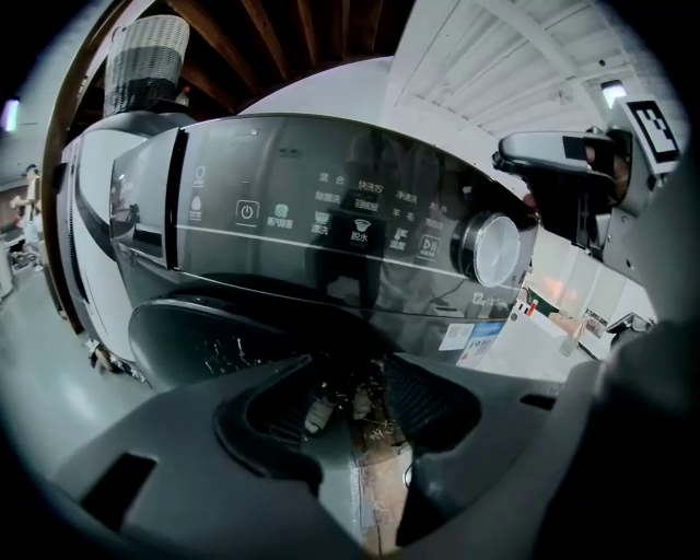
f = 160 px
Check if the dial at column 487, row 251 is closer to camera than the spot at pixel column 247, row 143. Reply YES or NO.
NO.
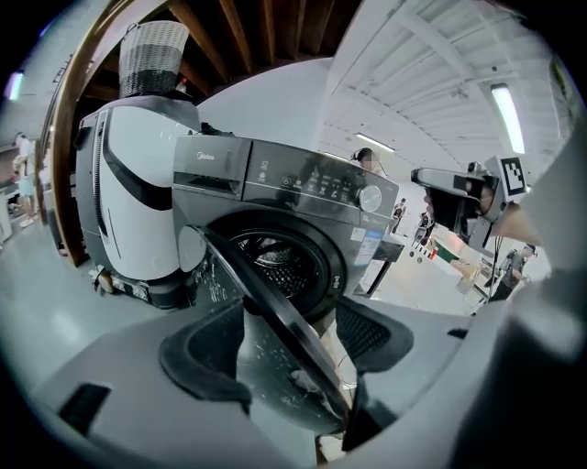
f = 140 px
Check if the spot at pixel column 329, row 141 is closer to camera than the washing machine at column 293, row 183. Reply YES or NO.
NO.
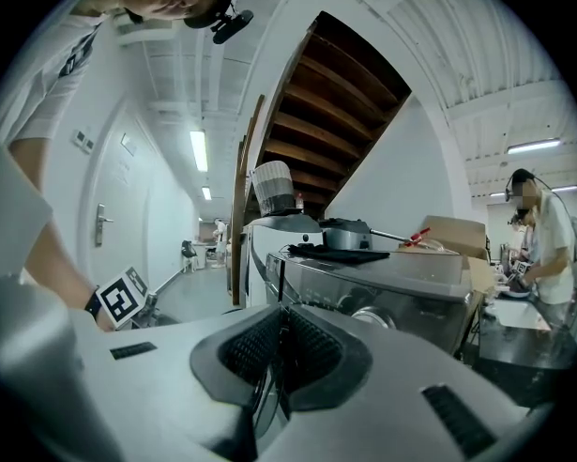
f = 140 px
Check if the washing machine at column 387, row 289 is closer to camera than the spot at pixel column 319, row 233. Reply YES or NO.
YES.
